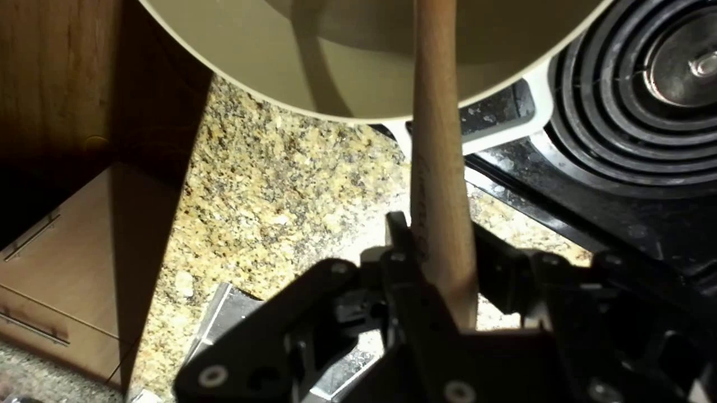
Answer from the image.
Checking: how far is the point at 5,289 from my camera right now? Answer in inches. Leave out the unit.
44.9

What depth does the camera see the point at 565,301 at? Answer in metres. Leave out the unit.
0.096

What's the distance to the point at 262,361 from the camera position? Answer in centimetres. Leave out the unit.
8.5

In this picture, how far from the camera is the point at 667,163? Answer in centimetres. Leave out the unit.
30.8

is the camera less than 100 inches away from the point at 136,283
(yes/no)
Yes

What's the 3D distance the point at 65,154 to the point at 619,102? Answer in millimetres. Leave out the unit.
2011

